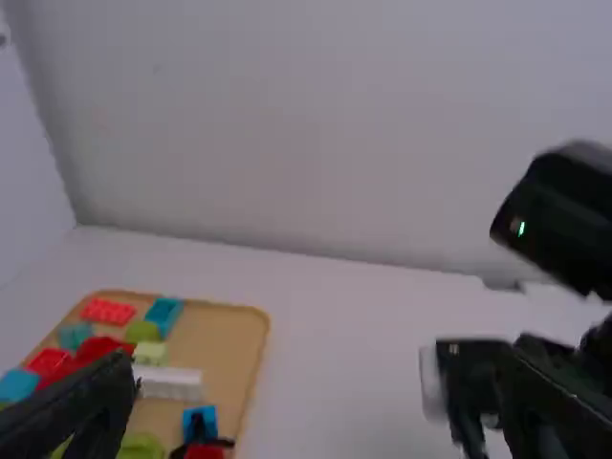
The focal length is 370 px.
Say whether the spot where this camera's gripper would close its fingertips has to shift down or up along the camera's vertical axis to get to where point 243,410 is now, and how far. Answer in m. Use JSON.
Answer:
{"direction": "down", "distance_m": 0.156}

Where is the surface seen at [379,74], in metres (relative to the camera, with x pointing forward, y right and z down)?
(0.497, 0.087, -0.213)

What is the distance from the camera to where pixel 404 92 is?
507 mm

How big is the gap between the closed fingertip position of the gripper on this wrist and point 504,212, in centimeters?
15.9

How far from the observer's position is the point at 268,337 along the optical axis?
1.604 feet

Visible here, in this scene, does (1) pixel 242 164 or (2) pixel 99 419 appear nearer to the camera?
(2) pixel 99 419

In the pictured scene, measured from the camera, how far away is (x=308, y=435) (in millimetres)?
385

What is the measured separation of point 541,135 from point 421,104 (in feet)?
0.571

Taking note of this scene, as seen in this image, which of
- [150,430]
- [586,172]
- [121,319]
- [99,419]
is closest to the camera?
[99,419]

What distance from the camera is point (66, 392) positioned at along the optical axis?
7.0 cm

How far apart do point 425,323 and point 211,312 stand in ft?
0.978

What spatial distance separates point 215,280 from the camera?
22.61 inches

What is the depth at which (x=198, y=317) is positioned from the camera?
503 millimetres

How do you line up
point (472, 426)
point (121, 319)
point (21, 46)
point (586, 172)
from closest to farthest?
1. point (586, 172)
2. point (472, 426)
3. point (121, 319)
4. point (21, 46)

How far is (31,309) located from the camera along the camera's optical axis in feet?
1.653

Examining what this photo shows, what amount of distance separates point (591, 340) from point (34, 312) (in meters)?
0.609

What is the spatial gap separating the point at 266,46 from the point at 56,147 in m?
0.399

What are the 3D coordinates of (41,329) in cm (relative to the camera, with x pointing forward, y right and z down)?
(47.6, -35.2, 12.4)

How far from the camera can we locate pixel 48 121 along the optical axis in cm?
59.2

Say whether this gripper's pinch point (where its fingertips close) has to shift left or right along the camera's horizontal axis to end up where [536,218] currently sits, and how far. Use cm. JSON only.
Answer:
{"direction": "right", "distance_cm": 11.4}

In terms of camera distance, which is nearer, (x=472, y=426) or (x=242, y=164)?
(x=472, y=426)

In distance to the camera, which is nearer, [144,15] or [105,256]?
[144,15]

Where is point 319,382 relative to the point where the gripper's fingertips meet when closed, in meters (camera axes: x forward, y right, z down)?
(0.343, 0.006, 0.141)

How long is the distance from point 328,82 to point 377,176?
0.515ft

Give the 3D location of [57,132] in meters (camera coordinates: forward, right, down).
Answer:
(0.601, -0.417, -0.164)

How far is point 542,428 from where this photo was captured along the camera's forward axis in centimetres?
8.1

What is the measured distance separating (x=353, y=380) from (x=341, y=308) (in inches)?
4.67
